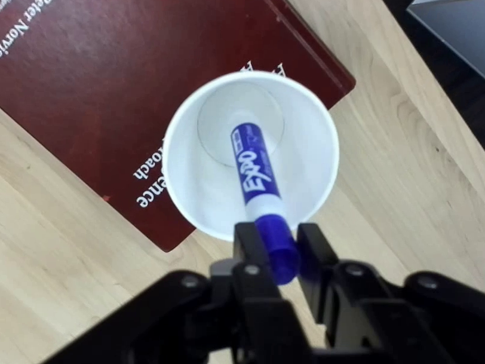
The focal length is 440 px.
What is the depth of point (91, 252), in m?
0.401
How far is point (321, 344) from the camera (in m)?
0.438
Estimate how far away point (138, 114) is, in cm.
32.0
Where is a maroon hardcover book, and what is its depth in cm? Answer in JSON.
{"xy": [89, 61], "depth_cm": 30.7}
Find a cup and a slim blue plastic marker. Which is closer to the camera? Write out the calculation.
Cup: at (254, 97), depth ≈ 26.7 cm
Slim blue plastic marker: at (264, 205), depth ≈ 18.4 cm
Compare the depths: 18.4 < 26.7
Closer: slim blue plastic marker
